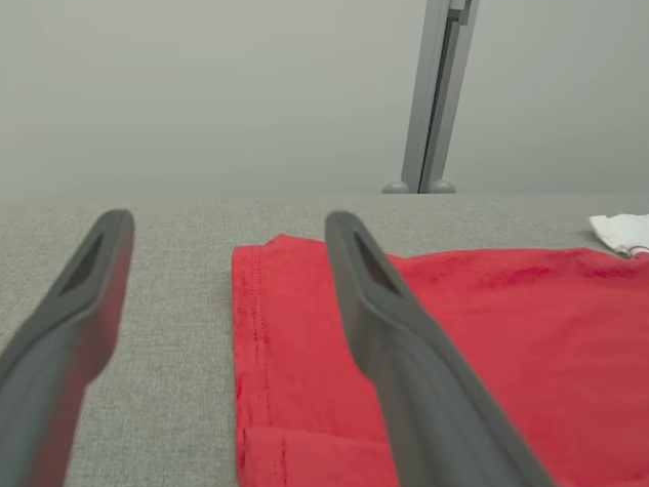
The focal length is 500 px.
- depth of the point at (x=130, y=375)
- 256 mm
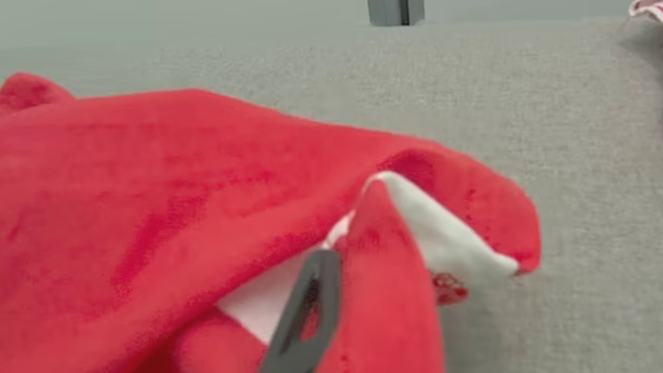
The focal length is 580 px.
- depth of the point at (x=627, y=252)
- 180 mm
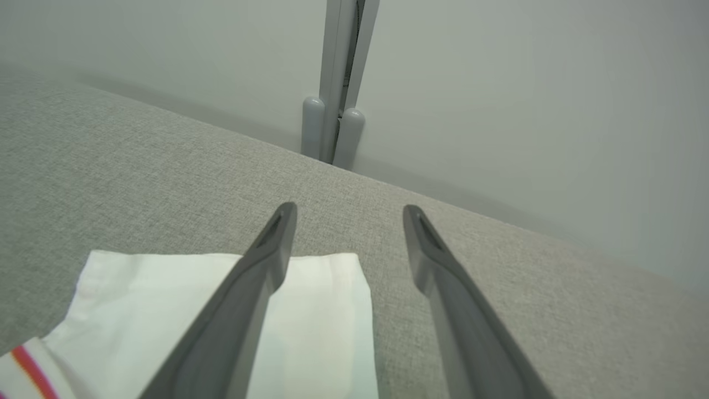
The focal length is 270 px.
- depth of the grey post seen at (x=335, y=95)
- 425 mm
